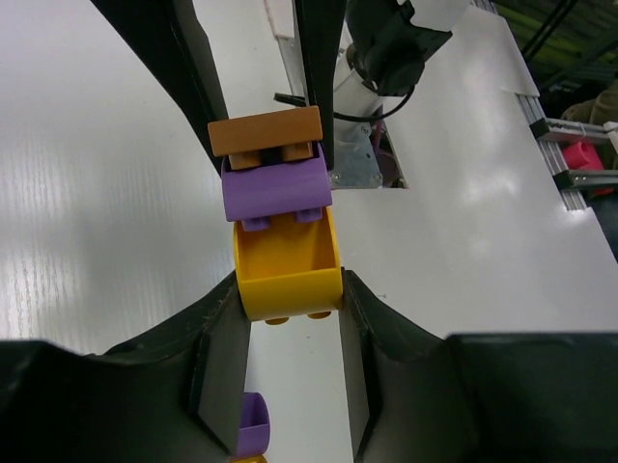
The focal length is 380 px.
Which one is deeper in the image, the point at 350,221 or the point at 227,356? The point at 350,221.
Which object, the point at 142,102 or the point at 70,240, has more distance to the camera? The point at 142,102.
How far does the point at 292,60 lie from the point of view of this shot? Approximately 44.7 centimeters.
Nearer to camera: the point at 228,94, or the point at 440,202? The point at 228,94.
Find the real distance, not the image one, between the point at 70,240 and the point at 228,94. Approximately 20.6 centimeters.
